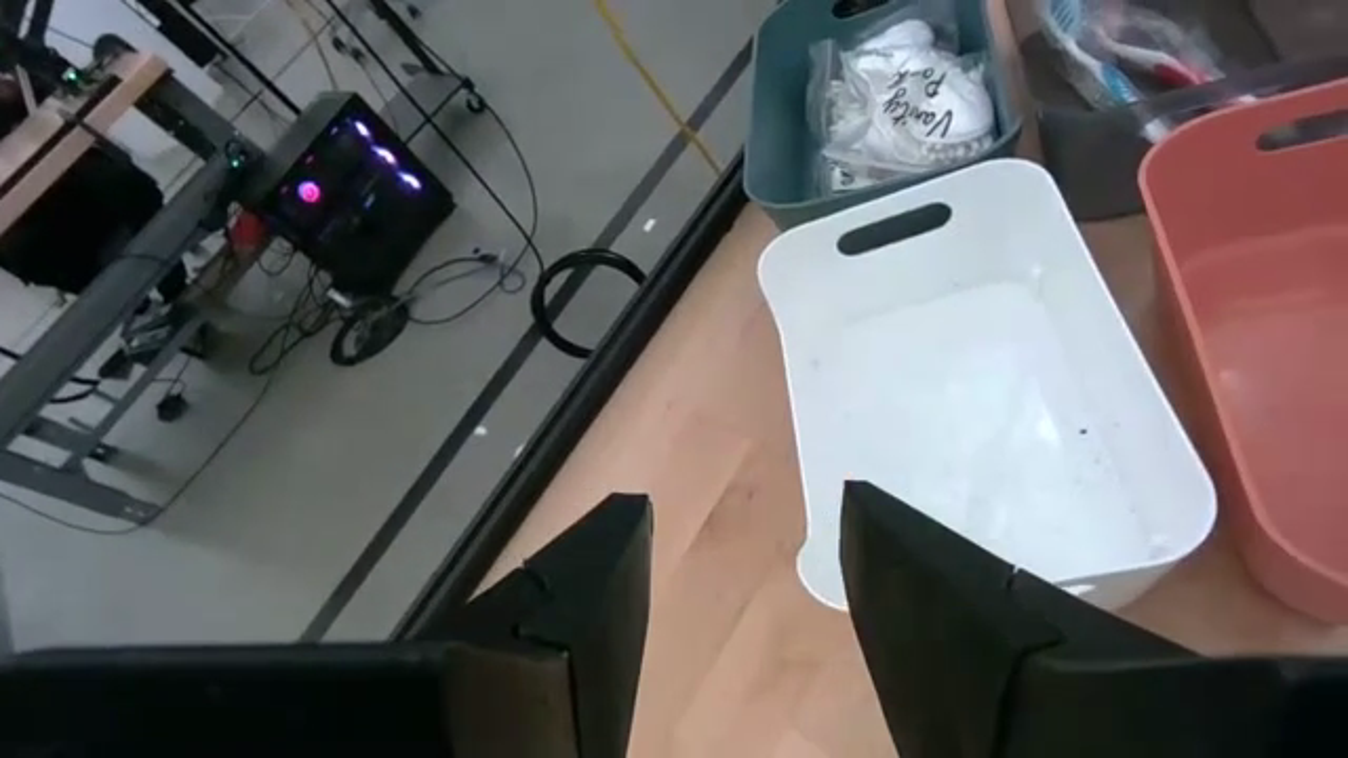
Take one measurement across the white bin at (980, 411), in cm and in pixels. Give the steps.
Physical size ≈ 14.1 cm
Edges: (793, 420), (1150, 371)
Apparent size = √((1150 − 793)² + (420 − 371)²) = 360 px
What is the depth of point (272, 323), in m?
2.56
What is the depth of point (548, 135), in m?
2.36
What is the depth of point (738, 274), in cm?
46.1
